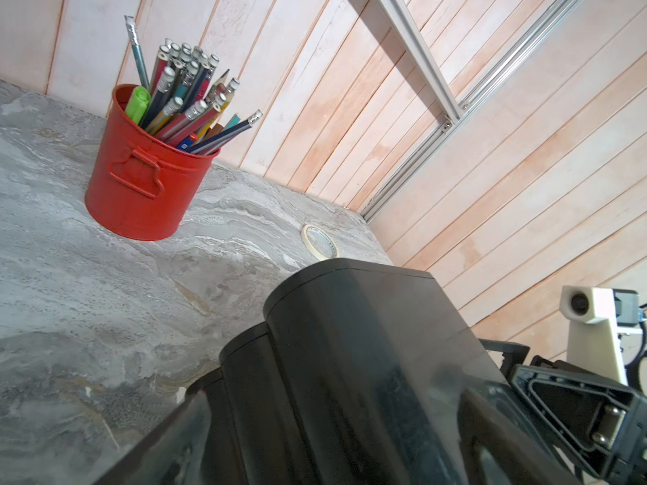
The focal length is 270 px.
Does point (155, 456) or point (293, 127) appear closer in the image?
point (155, 456)

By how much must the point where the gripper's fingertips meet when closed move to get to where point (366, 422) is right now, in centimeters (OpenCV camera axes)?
(1.5, 1.8, 1.7)

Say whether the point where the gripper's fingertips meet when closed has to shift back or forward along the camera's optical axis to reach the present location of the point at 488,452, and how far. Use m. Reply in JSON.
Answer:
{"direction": "back", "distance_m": 0.019}

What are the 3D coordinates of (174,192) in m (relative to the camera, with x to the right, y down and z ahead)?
(-0.147, -0.046, 0.276)

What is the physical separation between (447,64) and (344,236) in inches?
17.67

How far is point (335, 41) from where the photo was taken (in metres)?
0.494

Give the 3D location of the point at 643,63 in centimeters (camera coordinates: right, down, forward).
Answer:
(65.6, -34.2, 54.2)

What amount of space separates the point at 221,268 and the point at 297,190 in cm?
39.0

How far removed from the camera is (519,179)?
25.94 inches

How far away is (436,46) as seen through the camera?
59.1cm

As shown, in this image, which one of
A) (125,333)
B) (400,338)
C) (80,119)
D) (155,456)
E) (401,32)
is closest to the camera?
(155,456)

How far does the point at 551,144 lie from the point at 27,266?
2.952 feet

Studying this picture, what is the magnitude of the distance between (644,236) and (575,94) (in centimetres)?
32.3

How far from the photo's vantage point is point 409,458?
10.5 cm

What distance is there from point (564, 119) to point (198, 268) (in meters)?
0.815

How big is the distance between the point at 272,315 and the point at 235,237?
27.3 cm

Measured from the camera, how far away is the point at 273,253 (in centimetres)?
43.4

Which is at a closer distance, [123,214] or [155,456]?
[155,456]

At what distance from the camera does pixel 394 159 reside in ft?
2.622

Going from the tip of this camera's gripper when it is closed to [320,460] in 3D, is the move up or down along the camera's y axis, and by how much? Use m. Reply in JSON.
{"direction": "down", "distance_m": 0.035}

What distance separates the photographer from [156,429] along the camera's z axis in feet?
0.246

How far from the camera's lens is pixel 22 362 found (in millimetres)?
185

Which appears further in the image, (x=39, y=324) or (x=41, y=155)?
(x=41, y=155)

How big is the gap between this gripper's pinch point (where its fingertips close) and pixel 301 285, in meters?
0.062

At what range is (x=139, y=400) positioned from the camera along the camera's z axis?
0.210 metres

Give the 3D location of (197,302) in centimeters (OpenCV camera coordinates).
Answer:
(-13.4, 6.1, 29.5)

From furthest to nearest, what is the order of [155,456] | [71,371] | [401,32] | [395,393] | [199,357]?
[401,32]
[199,357]
[71,371]
[395,393]
[155,456]
